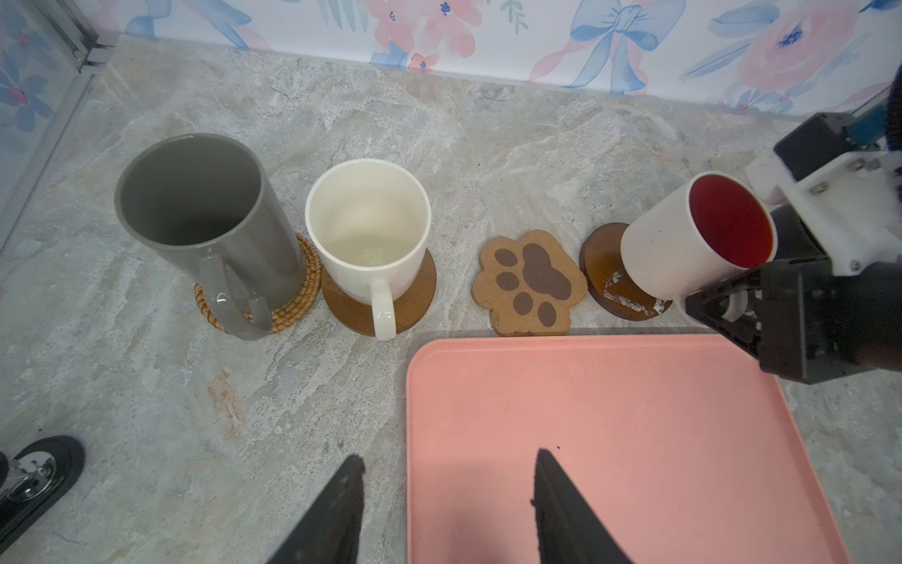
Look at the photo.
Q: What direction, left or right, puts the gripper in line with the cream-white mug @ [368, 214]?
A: left
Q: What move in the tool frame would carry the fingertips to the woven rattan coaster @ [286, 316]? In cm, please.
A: left 14 cm, down 6 cm, forward 18 cm
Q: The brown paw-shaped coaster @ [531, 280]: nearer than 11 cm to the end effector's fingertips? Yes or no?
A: no
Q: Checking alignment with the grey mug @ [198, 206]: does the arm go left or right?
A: left
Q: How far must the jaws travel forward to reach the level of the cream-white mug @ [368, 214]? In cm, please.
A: 20 cm
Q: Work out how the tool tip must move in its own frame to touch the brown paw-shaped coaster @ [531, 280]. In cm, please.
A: right 9 cm, down 5 cm, forward 23 cm
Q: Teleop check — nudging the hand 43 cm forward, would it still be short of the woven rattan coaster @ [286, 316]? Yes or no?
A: no
